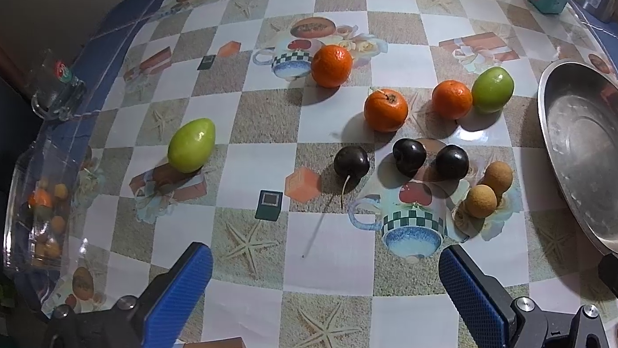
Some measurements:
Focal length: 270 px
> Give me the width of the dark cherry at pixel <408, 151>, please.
2.7 centimeters.
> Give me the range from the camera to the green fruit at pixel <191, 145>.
21.6 centimeters.
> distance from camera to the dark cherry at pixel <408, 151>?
20.3 centimeters.
